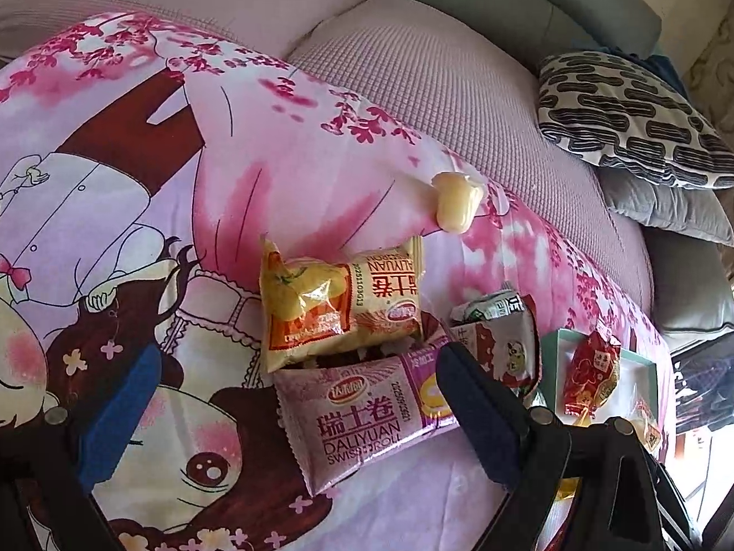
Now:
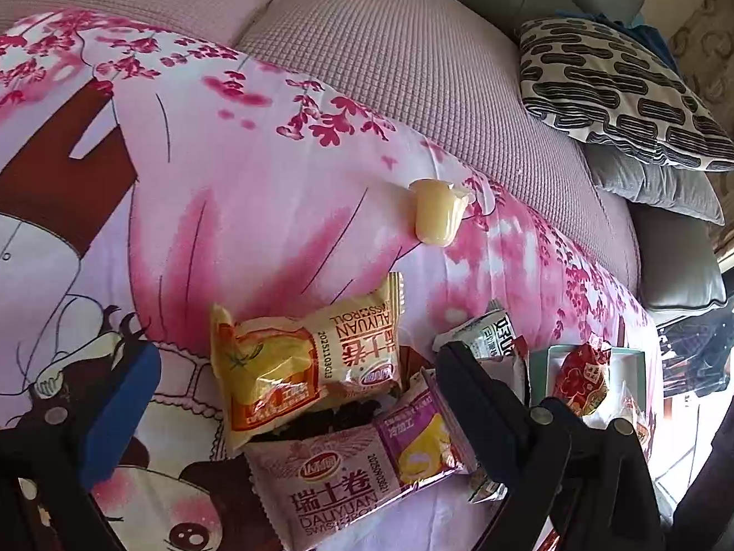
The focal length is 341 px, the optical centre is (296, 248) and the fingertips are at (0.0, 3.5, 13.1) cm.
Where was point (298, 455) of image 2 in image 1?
[327, 378]
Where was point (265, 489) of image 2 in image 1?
[291, 417]
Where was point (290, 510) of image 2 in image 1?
[314, 437]
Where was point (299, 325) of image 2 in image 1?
[336, 263]
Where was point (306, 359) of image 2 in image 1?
[342, 283]
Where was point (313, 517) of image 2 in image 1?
[337, 442]
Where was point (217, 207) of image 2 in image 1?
[270, 175]
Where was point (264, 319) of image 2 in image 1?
[306, 258]
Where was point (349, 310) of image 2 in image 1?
[379, 254]
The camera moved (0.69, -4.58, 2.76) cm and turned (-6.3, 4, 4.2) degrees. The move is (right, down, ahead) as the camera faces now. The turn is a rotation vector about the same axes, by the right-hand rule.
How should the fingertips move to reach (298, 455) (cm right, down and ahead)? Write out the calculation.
Same point in image 1: (327, 378)
Lens distortion: too large to triangulate
Estimated depth ≈ 12.4 cm
Right of the camera ≈ 0.1 cm
Down from the camera ≈ 8.7 cm
Offset = (right, down, depth) - fingertips = (0.1, 8.7, 12.4) - (0.0, 3.5, 13.1) = (0.1, 5.2, -0.7) cm
If I closed now, would that point be between the fingertips? no
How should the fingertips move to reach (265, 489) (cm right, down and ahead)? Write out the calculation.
Same point in image 1: (291, 417)
Lens distortion: too large to triangulate
Estimated depth ≈ 12.4 cm
Right of the camera ≈ -1.4 cm
Down from the camera ≈ 10.7 cm
Offset = (right, down, depth) - fingertips = (-1.4, 10.7, 12.4) - (0.0, 3.5, 13.1) = (-1.4, 7.2, -0.7) cm
If I closed now, would that point be between the fingertips? no
